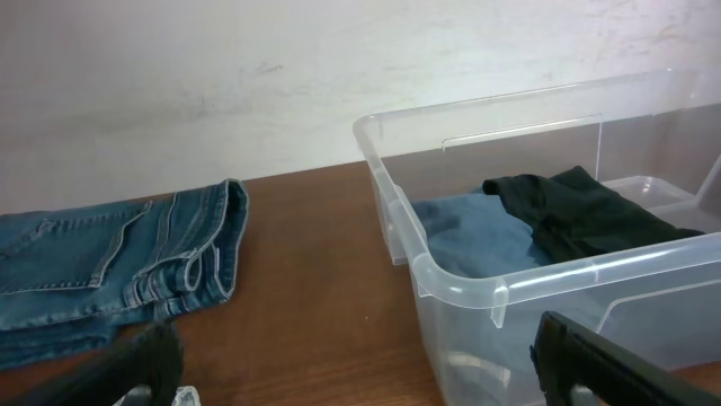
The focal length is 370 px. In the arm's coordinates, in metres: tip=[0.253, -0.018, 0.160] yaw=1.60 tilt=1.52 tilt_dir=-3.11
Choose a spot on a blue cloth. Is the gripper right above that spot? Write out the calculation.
Blue cloth: pixel (124, 263)
Spot straight below the gripper: below the image
Error right in the image ≈ -0.256 m
Error up in the image ≈ 0.226 m
Image right, in the arm's axes = (cos(yaw), sin(yaw)) = (cos(1.60), sin(1.60)) = (-0.029, 1.000)
Image up, in the arm's axes = (-sin(yaw), cos(yaw)) = (-1.000, -0.029)
Move = error right · image right + error up · image up = -0.256 · (-0.029, 1.000) + 0.226 · (-1.000, -0.029) = (-0.219, -0.263) m
Goal = tip + move = (0.253, -0.018) + (-0.219, -0.263) = (0.034, -0.281) m
Length of the move = √((-0.219)² + (-0.263)²) = 0.342 m
Lined up (within 0.02 m)? 0.342 ≥ 0.02, so no
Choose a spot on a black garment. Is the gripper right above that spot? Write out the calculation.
Black garment: pixel (587, 223)
Spot straight below the gripper: below the image
Error right in the image ≈ 0.191 m
Error up in the image ≈ 0.210 m
Image right, in the arm's axes = (cos(yaw), sin(yaw)) = (cos(1.60), sin(1.60)) = (-0.029, 1.000)
Image up, in the arm's axes = (-sin(yaw), cos(yaw)) = (-1.000, -0.029)
Move = error right · image right + error up · image up = 0.191 · (-0.029, 1.000) + 0.210 · (-1.000, -0.029) = (-0.216, 0.185) m
Goal = tip + move = (0.253, -0.018) + (-0.216, 0.185) = (0.037, 0.167) m
Length of the move = √((-0.216)² + 0.185²) = 0.284 m
Lined up (within 0.02 m)? 0.284 ≥ 0.02, so no
